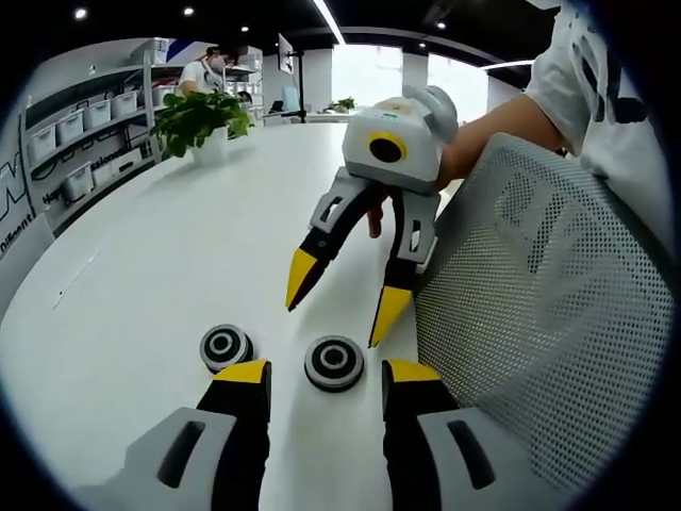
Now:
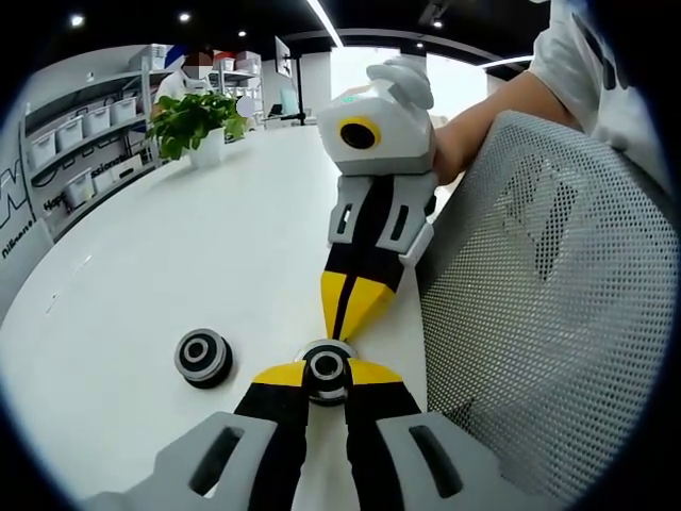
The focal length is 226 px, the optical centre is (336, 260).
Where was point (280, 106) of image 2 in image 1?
[281, 103]
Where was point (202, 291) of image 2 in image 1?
[219, 287]
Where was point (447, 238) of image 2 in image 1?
[443, 242]
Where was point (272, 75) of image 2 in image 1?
[275, 71]
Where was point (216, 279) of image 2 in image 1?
[232, 277]
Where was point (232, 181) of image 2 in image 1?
[238, 180]
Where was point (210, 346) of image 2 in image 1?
[234, 340]
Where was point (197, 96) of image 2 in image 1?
[202, 94]
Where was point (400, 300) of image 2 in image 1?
hidden
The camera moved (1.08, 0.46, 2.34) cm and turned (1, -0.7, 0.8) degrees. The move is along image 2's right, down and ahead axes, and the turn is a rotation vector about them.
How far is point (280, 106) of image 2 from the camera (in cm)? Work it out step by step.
Same point in image 1: (281, 103)
Lens distortion: too large to triangulate
Depth ~ 165.3 cm
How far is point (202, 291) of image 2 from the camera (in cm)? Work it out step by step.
Same point in image 1: (219, 287)
Lens distortion: too large to triangulate
Depth ~ 19.4 cm
